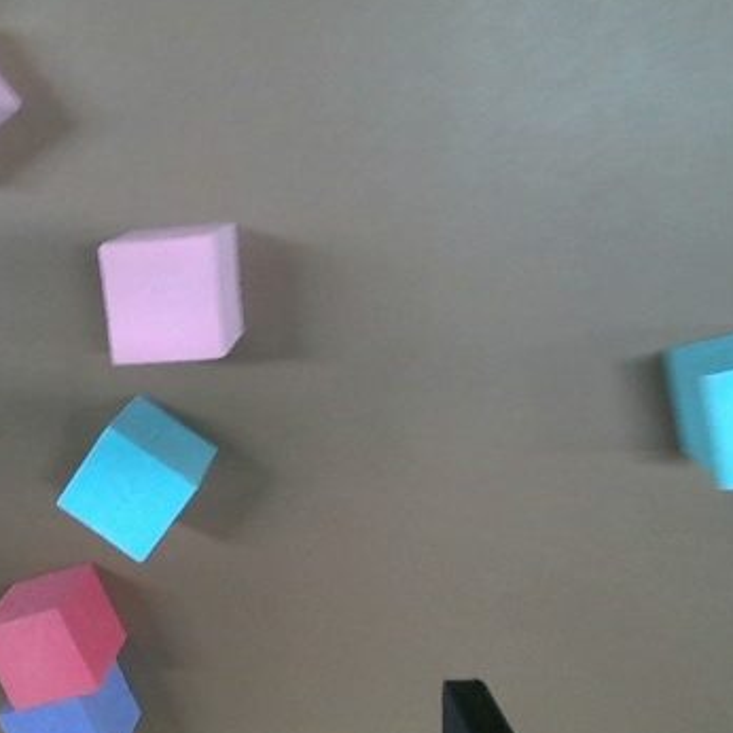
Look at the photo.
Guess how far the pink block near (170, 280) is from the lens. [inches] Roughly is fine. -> about 16 in
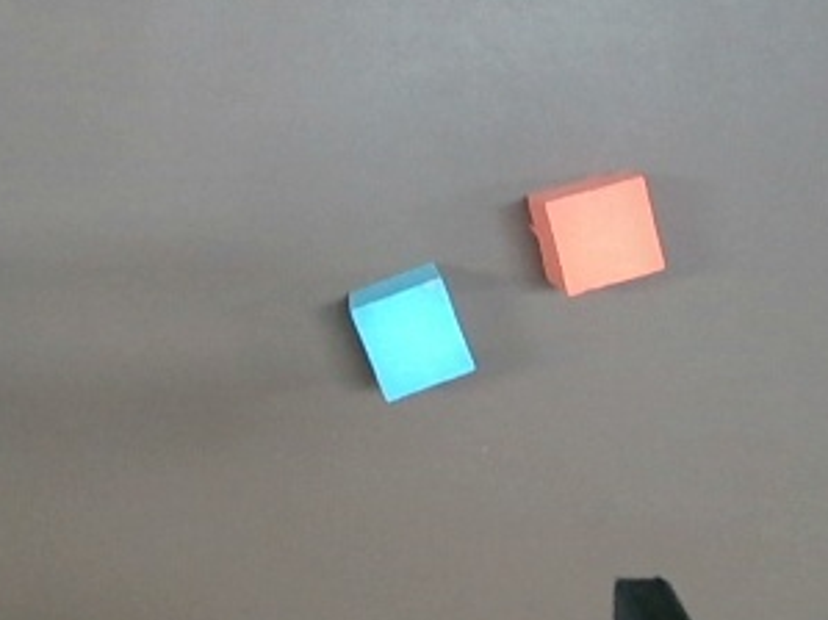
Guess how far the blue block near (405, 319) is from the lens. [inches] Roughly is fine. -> about 25 in
